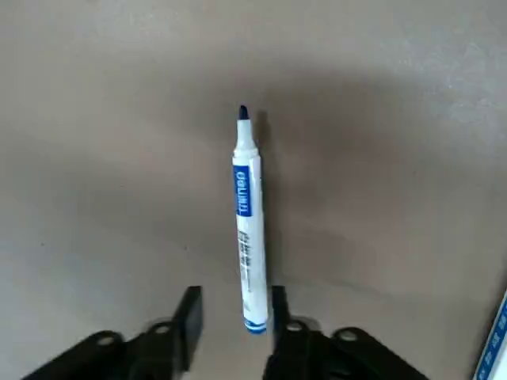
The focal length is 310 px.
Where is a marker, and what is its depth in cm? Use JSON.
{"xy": [249, 213], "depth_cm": 16.5}
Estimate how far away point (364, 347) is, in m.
0.095
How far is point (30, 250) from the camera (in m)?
0.259
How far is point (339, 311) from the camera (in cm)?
18.1
